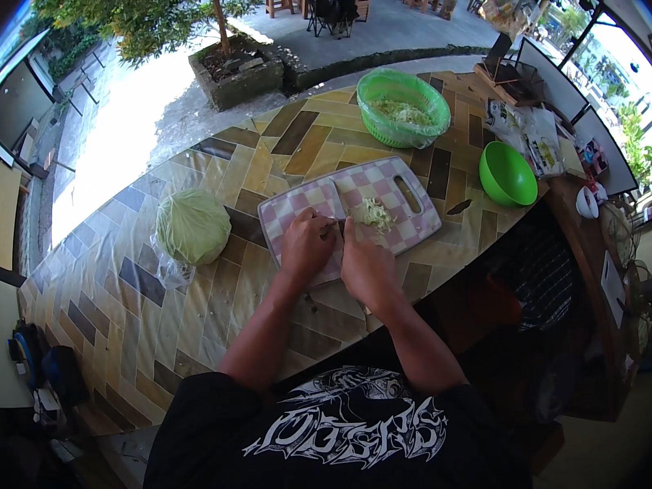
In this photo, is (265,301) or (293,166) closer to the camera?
(265,301)

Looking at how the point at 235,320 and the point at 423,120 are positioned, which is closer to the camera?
the point at 235,320

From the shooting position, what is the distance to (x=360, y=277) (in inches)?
14.62

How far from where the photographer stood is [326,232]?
18.50 inches

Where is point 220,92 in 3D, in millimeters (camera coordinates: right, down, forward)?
(-908, -1286, 1707)

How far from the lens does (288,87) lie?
215.2 centimetres

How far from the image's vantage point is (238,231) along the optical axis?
1.639ft

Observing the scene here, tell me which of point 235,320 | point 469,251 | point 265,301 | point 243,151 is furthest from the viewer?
point 243,151

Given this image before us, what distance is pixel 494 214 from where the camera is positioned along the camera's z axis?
54.5 cm

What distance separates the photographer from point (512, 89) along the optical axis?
0.73 metres

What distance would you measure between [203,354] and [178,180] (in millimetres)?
409

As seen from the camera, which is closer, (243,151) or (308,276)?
(308,276)

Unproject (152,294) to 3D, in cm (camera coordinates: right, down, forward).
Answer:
(-38.0, 11.2, 44.4)

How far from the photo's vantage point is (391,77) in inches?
20.24

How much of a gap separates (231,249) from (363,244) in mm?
269

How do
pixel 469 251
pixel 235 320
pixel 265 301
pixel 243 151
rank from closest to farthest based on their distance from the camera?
pixel 265 301 < pixel 235 320 < pixel 469 251 < pixel 243 151

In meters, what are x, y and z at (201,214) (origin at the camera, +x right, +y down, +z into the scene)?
(-0.228, -0.054, 0.416)

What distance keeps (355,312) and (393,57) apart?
2982 mm

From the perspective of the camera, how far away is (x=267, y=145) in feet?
1.86

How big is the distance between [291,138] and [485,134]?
2.026ft

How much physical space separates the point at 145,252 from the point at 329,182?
0.46 meters

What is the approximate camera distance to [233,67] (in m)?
1.73

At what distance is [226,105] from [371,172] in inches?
77.69
